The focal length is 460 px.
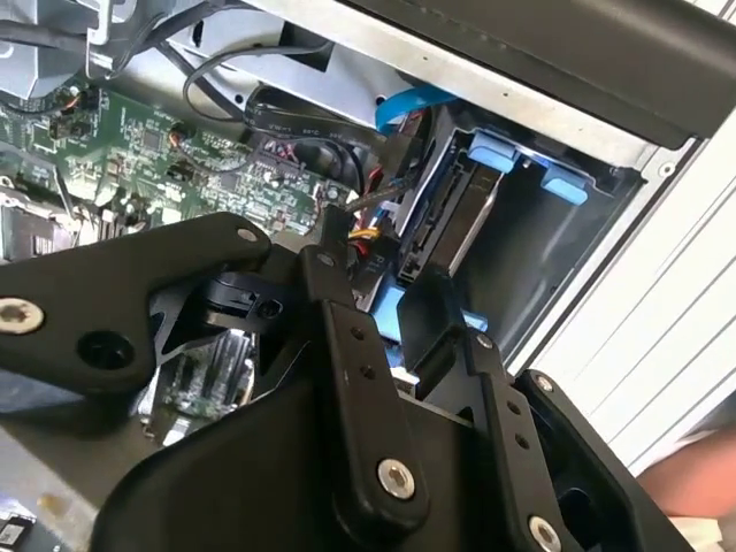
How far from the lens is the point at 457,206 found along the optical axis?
185mm

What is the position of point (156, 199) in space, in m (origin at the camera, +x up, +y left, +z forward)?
(0.056, 0.158, 0.341)

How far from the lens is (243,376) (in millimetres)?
416

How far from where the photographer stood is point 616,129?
147 mm

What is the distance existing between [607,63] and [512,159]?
0.137ft

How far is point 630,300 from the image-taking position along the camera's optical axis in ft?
1.211

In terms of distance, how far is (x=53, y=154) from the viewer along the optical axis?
0.332 m

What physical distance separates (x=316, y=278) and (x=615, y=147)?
0.111 metres

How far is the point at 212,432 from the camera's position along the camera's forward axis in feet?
0.219

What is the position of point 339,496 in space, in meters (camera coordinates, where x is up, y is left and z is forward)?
(-0.032, 0.004, 0.064)

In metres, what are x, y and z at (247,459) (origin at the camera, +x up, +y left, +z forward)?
(-0.027, 0.017, 0.065)

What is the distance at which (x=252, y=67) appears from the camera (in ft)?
0.705

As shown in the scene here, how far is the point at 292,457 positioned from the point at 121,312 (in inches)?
1.39

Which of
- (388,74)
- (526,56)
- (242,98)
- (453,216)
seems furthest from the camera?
(242,98)

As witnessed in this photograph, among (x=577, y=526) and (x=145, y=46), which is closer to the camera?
(x=577, y=526)

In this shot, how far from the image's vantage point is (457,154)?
6.89 inches

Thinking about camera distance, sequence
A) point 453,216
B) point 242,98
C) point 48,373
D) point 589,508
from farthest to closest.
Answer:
point 242,98, point 453,216, point 589,508, point 48,373

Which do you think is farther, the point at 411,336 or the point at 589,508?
the point at 411,336

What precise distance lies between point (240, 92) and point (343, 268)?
0.239 m

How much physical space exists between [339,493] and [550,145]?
0.145 m

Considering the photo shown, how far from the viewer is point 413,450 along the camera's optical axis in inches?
2.82

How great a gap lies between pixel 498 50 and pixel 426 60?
0.87 inches

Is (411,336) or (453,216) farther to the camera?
(453,216)
